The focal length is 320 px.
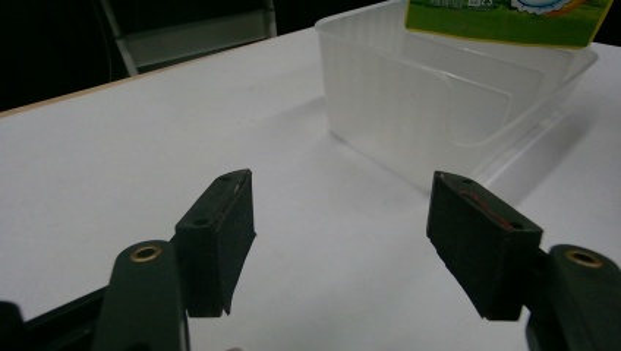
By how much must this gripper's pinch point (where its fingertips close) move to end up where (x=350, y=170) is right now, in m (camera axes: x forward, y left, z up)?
(0.140, -0.022, 0.012)

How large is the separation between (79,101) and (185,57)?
141.2 centimetres

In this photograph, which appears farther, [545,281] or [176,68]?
[176,68]

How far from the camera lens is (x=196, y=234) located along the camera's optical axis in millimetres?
69

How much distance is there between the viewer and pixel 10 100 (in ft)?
4.202

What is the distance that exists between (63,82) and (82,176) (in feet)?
4.529

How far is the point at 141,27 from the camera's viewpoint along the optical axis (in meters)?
1.445

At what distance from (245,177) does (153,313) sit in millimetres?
50

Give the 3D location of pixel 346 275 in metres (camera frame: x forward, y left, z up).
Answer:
(0.184, -0.021, -0.058)

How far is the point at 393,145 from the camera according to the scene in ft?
0.766

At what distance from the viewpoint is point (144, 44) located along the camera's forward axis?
146.4cm

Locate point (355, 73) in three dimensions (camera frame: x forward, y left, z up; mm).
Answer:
(225, -31, 72)

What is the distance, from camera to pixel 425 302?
0.562 ft

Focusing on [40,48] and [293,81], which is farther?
[40,48]

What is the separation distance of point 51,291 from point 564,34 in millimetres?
394

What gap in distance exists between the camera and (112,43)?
141.4cm

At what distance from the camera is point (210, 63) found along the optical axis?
16.73 inches

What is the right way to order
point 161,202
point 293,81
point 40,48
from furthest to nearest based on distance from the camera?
point 40,48 → point 293,81 → point 161,202

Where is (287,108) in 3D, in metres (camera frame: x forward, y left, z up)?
(0.329, 0.024, 0.069)

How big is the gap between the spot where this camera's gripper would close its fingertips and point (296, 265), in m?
0.091

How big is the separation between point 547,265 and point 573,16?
0.890 ft

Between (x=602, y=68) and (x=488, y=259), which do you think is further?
(x=602, y=68)

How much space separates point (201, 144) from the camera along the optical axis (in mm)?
284

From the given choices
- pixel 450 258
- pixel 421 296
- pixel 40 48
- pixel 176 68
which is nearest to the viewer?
pixel 450 258

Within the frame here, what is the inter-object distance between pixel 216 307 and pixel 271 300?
107 mm

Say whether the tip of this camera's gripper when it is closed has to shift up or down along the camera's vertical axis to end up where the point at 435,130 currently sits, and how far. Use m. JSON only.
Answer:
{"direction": "up", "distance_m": 0.035}

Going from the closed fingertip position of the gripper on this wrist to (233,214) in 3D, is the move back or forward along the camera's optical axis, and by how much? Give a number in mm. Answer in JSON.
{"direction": "back", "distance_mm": 32}
